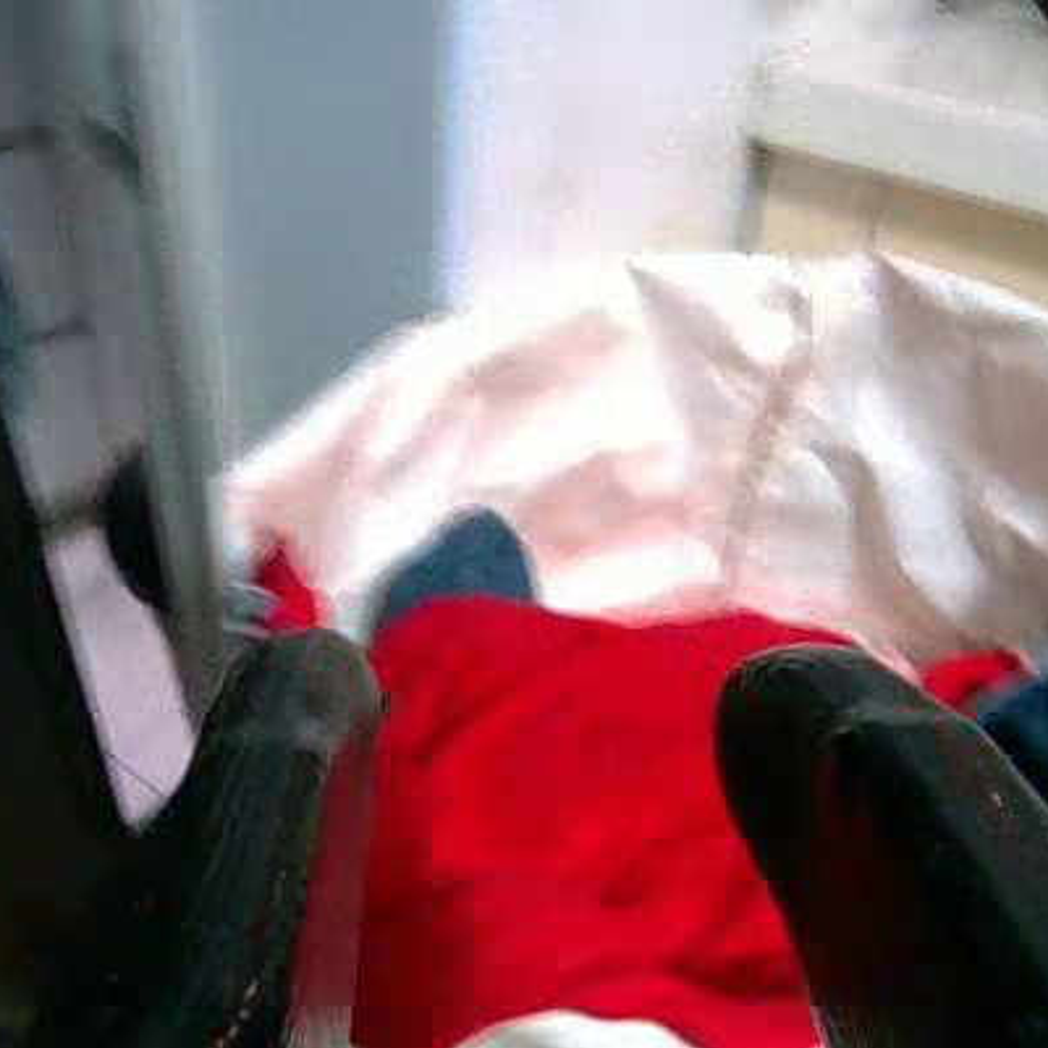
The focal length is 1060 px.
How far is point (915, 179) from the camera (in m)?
0.487
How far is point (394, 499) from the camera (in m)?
0.396
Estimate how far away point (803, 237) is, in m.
0.545
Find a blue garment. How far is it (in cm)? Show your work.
Position in the image: (478, 556)
Edges: (388, 580), (524, 551)
Span in the image = sqrt((524 - 388)**2 + (580 - 551)**2) = 139 px
Real span ~ 5.2 cm
Depth = focal length * real span / span in the image = 1060 * 5.2 / 139 = 39.7 cm
